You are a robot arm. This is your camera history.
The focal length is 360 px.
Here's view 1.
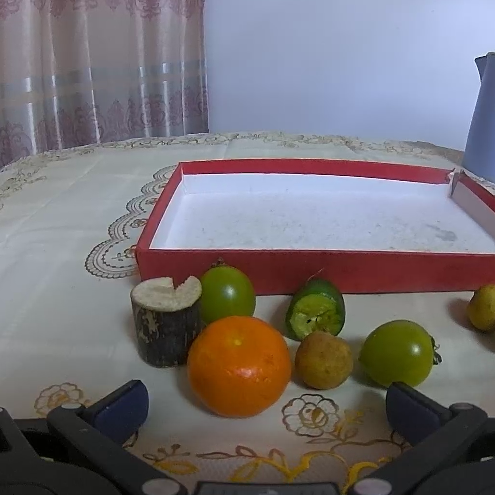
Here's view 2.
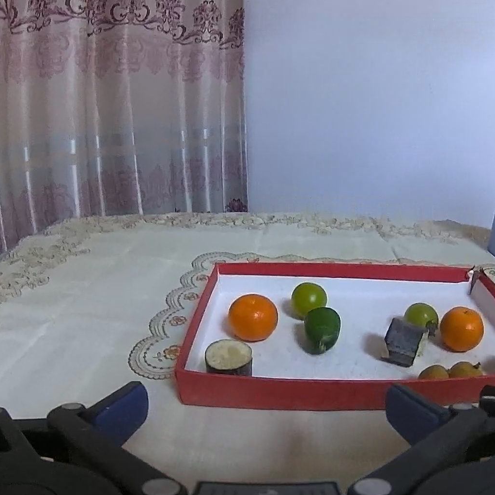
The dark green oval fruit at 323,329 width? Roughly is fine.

3 cm

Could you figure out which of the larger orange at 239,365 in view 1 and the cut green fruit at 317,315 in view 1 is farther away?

The cut green fruit

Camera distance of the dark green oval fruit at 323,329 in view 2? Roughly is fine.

29 cm

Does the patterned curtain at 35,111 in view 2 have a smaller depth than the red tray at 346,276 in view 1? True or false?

False

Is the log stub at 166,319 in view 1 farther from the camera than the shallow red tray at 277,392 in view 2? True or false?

False

